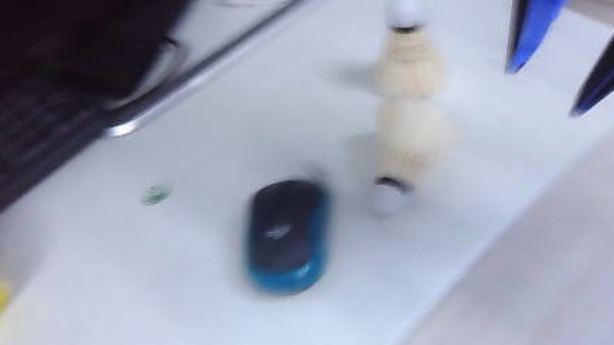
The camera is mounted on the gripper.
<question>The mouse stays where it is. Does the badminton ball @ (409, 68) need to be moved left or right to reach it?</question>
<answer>left</answer>
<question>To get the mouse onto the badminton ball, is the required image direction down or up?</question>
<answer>up</answer>
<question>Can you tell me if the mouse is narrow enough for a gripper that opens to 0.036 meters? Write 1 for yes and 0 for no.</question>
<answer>0</answer>
